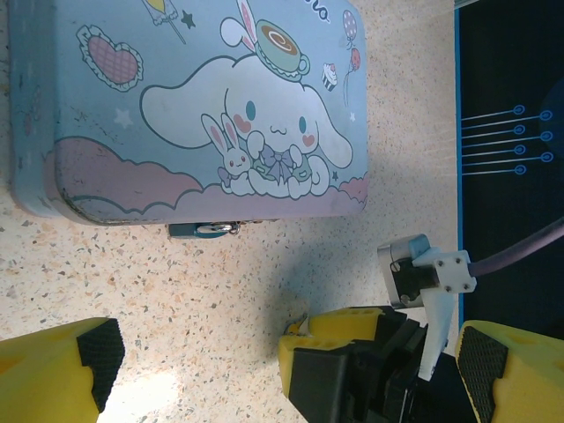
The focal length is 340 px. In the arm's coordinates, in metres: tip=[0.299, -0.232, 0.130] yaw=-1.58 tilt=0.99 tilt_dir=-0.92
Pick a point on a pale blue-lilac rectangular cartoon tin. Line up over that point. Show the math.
Pale blue-lilac rectangular cartoon tin: at (161, 110)
Spot straight below the gripper: (105, 289)
Gap right in the image ~ -0.014 m (as if seen from straight overhead; perspective puts the point's pixel right of the landing spot)
Gap up in the image ~ 0.069 m
Image right, in the arm's axes = (cos(yaw), sin(yaw)) = (cos(-1.58), sin(-1.58)) = (-0.009, -1.000)
Image up, in the arm's axes = (-sin(yaw), cos(yaw)) = (1.000, -0.009)
Move = gap right * image right + gap up * image up = -0.014 * (-0.009, -1.000) + 0.069 * (1.000, -0.009) = (0.069, 0.013) m
Goal = tip + move = (0.299, -0.232) + (0.069, 0.013) = (0.368, -0.219) m
Length of the move = sqrt(0.069**2 + 0.013**2) = 0.070 m
Lined up before moving (within 0.02 m)? 0.070 >= 0.02, so no
